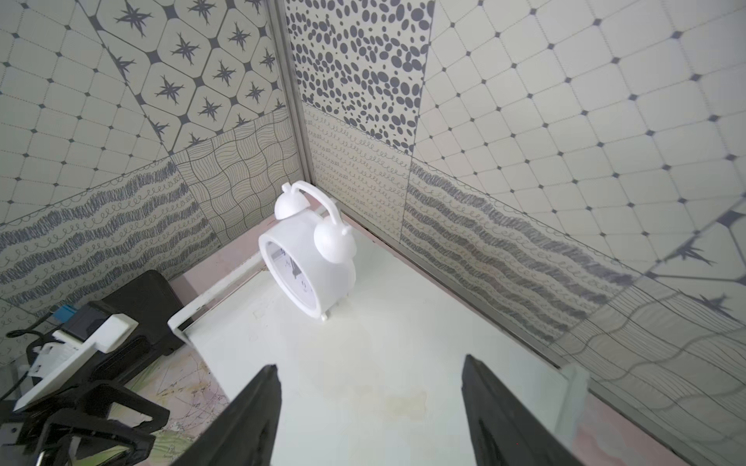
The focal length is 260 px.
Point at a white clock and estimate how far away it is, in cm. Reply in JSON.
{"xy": [307, 248], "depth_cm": 20.2}
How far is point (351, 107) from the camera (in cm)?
60.6
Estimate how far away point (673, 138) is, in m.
0.29
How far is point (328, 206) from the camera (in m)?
0.20
